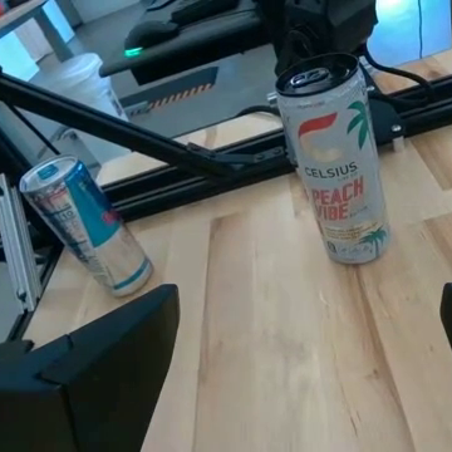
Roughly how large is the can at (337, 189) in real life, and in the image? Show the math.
Real size ≈ 15.8 cm
Endpoints: (315, 56), (350, 263)
Size in the image = √((350 - 315)² + (263 - 56)²) = 210 px
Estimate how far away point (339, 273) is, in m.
0.338
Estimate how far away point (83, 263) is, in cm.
36.8
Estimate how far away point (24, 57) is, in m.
3.352
